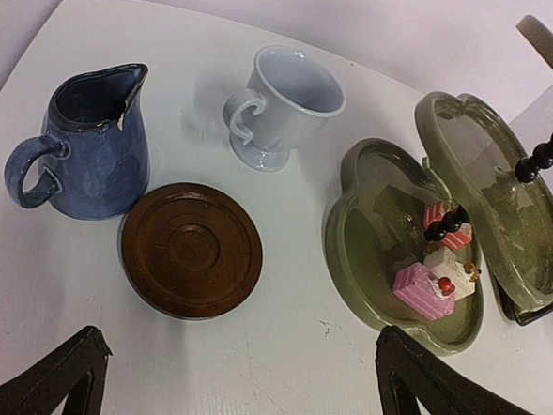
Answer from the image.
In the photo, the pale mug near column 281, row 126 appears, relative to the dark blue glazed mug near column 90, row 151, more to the right.
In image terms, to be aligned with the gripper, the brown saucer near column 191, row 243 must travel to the right.
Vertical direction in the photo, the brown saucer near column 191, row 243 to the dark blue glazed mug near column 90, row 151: up.
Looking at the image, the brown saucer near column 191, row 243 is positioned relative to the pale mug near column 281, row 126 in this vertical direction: down.
